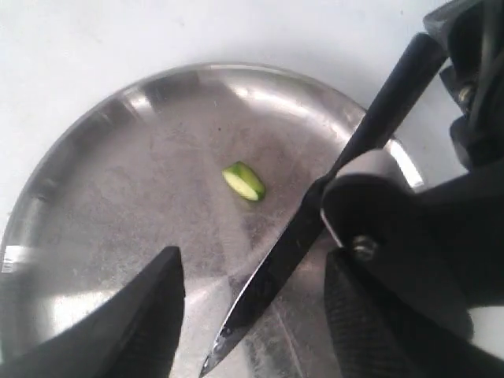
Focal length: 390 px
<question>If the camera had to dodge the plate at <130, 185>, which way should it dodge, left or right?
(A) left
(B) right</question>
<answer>(B)</answer>
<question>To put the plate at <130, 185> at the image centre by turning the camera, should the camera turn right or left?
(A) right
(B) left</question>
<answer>(B)</answer>
